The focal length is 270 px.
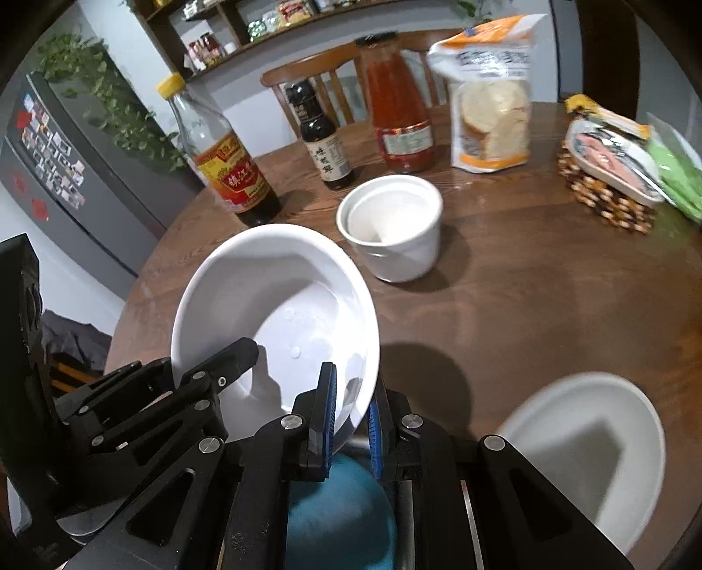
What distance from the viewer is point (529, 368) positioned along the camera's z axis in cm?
16.5

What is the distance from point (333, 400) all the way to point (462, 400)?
12.1 centimetres

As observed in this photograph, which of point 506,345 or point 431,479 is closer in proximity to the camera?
point 431,479

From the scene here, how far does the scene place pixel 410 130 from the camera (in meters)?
0.26

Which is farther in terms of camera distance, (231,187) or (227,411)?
(231,187)

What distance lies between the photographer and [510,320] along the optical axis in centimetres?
18.9

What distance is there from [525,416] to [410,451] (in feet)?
0.27

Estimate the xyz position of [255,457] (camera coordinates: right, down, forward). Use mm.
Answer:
(-25, 42, 61)

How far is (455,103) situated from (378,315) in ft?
0.80

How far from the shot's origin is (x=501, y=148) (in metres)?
0.24

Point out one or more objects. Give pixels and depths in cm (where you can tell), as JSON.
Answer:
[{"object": "red sauce bottle", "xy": [397, 114], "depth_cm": 24.3}, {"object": "shallow white plate", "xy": [588, 447]}, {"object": "blue plate", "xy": [338, 518]}, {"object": "small dark sauce bottle", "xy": [323, 140], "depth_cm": 27.8}, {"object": "beaded basket", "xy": [601, 197]}, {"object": "white cup-shaped bowl", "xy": [391, 228], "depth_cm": 24.0}]

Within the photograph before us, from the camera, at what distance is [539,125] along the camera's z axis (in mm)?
307

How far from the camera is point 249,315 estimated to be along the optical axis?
16.2cm

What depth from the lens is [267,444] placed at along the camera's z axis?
0.219ft

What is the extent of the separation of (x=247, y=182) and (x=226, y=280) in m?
0.21

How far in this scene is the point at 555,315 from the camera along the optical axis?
176 millimetres

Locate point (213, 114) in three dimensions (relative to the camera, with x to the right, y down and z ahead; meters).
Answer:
(-0.157, -0.215, 0.229)
